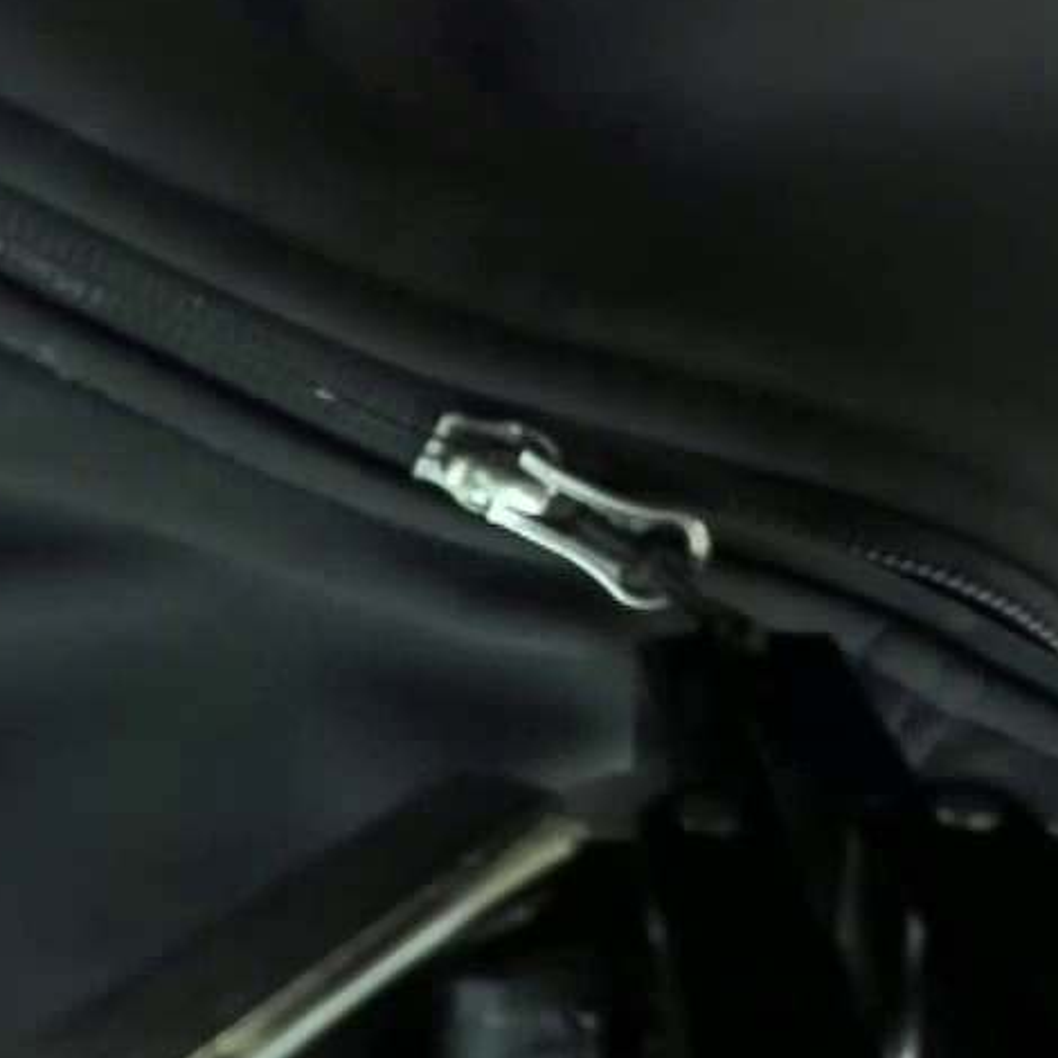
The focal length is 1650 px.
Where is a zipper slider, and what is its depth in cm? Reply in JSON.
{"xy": [494, 462], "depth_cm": 18.1}
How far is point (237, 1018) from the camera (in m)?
0.101
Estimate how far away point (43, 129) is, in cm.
16.4
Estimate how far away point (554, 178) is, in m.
0.169
